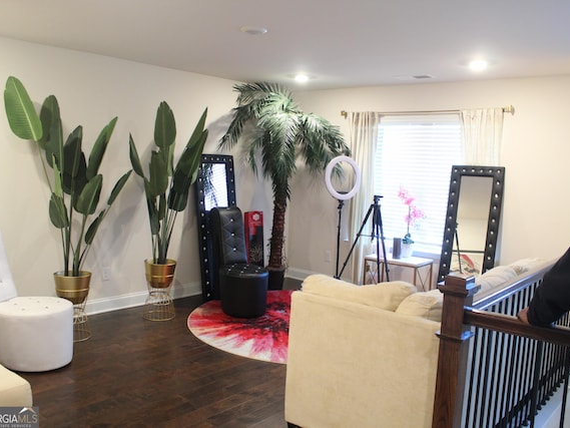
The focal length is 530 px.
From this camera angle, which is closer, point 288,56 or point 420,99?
point 288,56

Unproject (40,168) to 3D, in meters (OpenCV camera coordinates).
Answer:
(-2.12, -0.39, 4.65)

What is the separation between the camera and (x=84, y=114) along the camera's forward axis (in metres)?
4.91

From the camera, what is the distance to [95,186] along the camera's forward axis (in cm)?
433

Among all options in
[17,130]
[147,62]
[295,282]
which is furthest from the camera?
[295,282]

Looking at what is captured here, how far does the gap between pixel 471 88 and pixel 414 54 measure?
55.6 inches

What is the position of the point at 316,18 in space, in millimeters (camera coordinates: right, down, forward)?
(197, -1239, 3364)

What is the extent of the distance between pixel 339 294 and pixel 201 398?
1241mm

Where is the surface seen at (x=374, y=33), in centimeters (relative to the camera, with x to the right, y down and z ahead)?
(62, -125, 367)

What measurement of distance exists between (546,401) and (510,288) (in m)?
1.14

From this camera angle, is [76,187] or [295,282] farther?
[295,282]

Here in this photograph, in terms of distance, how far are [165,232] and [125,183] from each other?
66 cm

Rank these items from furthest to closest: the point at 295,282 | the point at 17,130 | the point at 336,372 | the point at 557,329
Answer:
the point at 295,282 > the point at 17,130 > the point at 336,372 > the point at 557,329

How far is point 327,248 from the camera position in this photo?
6.70m

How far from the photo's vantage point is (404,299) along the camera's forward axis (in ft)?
8.81

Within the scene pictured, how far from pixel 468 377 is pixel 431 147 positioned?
367cm

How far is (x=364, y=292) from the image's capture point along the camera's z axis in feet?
9.23

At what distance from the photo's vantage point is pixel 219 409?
129 inches

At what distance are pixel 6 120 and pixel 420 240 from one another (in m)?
4.22

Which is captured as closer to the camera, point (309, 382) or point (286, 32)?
point (309, 382)

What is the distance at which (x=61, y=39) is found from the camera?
4.39 metres

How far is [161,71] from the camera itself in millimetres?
5491

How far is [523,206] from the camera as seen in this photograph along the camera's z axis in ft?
16.8
